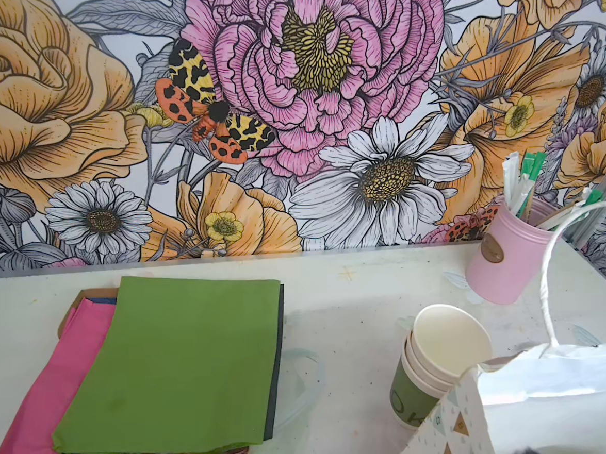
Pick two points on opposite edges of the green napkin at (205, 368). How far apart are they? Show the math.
True size ≈ 19.4 cm
Edge pixels: (93, 365), (273, 370)
Size in the image = √((273 − 93)² + (370 − 365)²) = 180 px
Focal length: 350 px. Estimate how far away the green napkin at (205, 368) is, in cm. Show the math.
Distance = focal length × true size ÷ size in the image = 350 × 19.4 ÷ 180 = 37.7 cm
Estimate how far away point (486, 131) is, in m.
0.61
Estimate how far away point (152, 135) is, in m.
0.46
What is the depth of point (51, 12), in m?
0.36
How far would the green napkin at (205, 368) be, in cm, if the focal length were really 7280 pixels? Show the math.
Distance = focal length × true size ÷ size in the image = 7280 × 19.4 ÷ 180 = 784.6 cm
